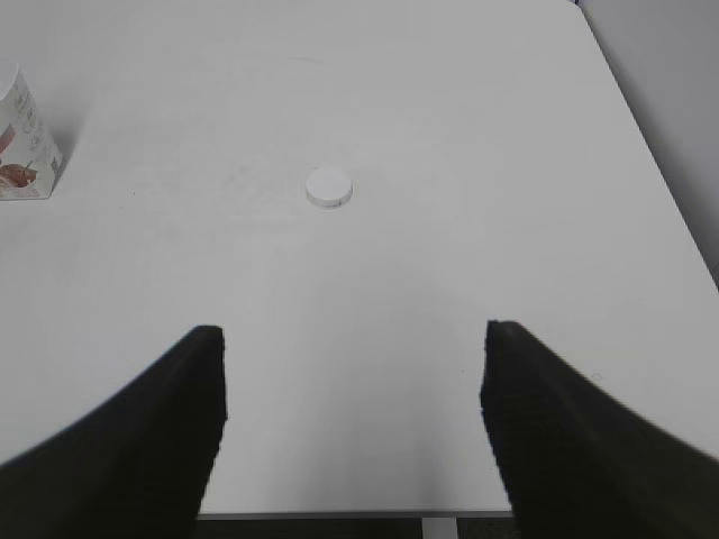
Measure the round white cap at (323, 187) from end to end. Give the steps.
Real span ~ 3.8 cm
Opposite edges: (307, 187), (352, 187)
Apparent span = 352 - 307 = 45 px
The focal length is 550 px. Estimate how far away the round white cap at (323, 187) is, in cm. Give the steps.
Depth = focal length * real span / apparent span = 550 * 3.8 / 45 = 46.4 cm
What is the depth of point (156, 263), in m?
0.420
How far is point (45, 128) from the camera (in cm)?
43.9
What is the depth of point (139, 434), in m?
0.078
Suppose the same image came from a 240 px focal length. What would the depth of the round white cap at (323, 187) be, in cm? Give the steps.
Depth = focal length * real span / apparent span = 240 * 3.8 / 45 = 20.3 cm
